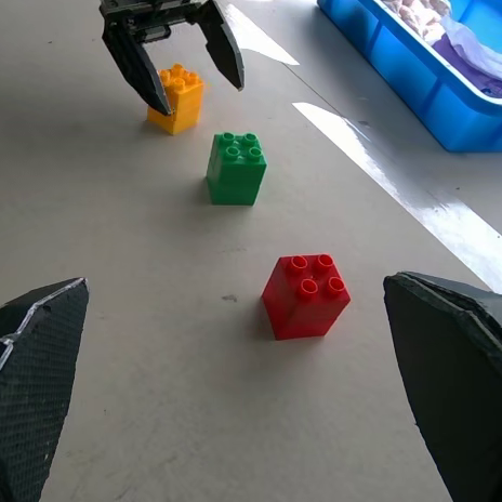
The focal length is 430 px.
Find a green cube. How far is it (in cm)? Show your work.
Position in the image: (237, 166)
Endpoints: (235, 203), (238, 135)
Apparent size = √((238 - 235)² + (203 - 135)²) = 68 px
Actual size ≈ 4.6 cm
Depth = focal length × actual size / apparent size = 430 × 4.6 / 68 = 29.1 cm
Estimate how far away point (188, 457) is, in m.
0.183
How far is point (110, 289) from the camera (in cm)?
23.5
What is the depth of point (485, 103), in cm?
34.9
